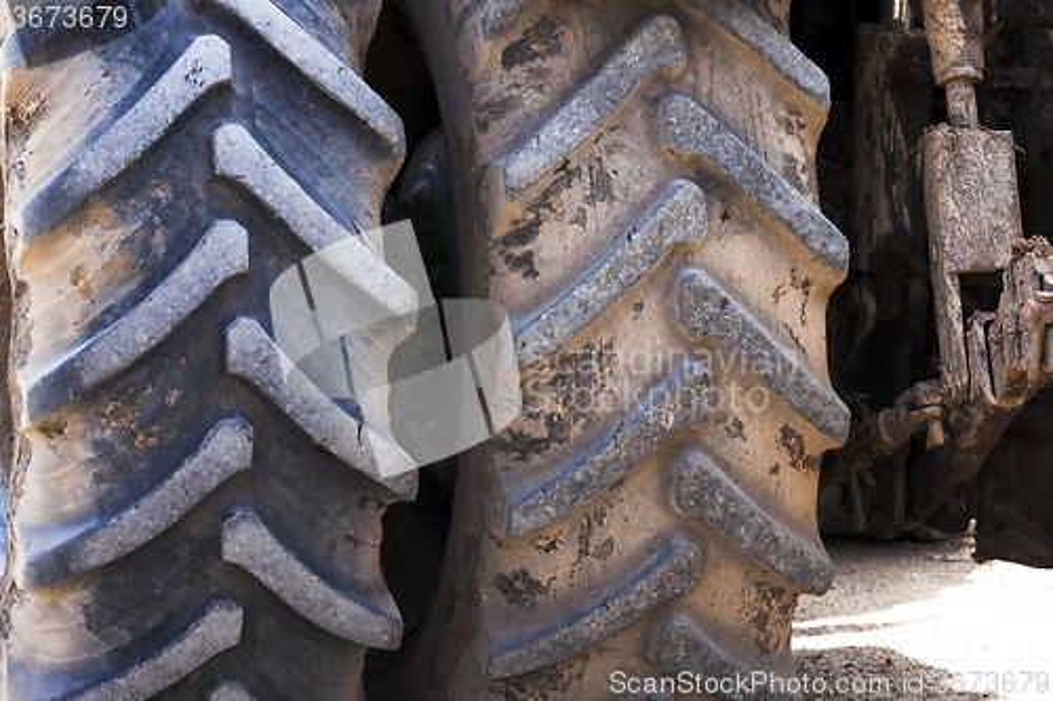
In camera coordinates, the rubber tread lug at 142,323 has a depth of 155.6 cm.
